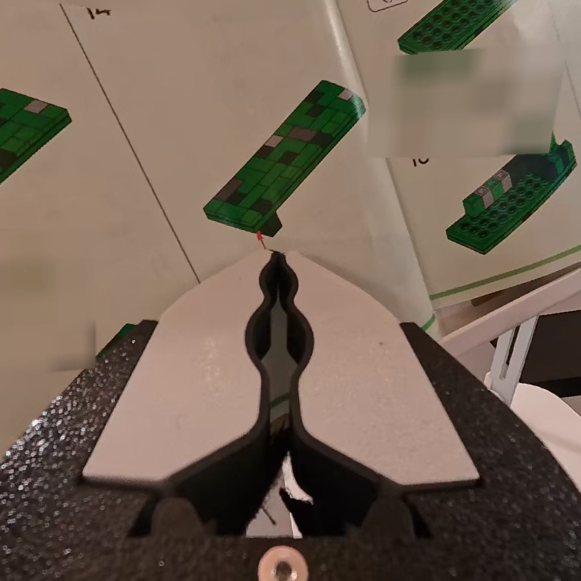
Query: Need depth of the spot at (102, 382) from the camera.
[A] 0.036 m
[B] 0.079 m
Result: [B] 0.079 m
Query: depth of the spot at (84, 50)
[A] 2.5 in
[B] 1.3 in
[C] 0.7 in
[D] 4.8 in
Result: [D] 4.8 in
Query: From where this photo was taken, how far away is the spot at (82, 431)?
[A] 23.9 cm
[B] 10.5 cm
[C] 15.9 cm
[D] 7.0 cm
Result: [D] 7.0 cm
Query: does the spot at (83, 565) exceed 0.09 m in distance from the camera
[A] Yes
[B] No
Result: [B] No
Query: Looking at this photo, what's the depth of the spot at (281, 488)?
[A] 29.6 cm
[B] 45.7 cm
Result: [A] 29.6 cm
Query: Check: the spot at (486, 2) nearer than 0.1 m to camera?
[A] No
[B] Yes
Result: [A] No
